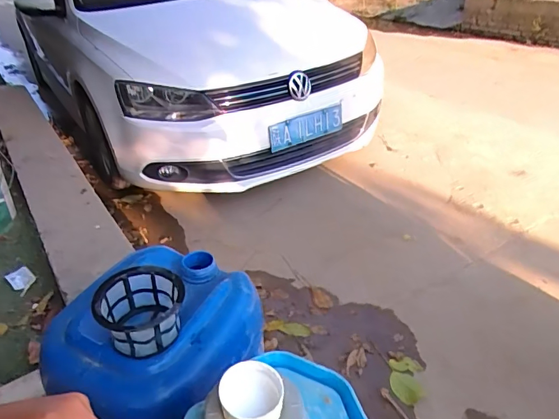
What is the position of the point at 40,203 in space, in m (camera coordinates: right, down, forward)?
(-0.960, -0.026, 1.723)

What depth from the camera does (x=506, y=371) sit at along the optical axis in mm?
1534

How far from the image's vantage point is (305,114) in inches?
90.73

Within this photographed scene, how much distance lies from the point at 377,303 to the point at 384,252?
0.280m

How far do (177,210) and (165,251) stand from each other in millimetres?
1847

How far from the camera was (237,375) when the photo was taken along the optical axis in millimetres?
422

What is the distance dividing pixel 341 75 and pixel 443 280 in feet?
3.886

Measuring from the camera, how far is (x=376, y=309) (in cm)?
177.4

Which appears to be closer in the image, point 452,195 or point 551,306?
point 551,306

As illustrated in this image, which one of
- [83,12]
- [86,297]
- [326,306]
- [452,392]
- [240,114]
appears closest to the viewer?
[86,297]

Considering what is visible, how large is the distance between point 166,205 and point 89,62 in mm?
870

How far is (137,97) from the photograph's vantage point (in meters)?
2.095

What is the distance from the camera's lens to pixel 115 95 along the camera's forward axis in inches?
82.58

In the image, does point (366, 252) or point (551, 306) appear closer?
point (551, 306)

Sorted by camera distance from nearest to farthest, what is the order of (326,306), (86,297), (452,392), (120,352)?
1. (120,352)
2. (86,297)
3. (452,392)
4. (326,306)

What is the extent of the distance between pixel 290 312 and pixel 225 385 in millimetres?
1393

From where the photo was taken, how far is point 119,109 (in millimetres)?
2063

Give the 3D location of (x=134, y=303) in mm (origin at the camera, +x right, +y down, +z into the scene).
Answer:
(-207, 134, 624)

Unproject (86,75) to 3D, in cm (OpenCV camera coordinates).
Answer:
(-97.8, -68.0, 218.9)

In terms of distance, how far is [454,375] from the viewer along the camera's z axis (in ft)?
5.047

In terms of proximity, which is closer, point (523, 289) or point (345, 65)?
point (523, 289)

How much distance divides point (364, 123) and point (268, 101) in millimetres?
693

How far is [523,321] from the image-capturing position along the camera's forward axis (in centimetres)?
172.8
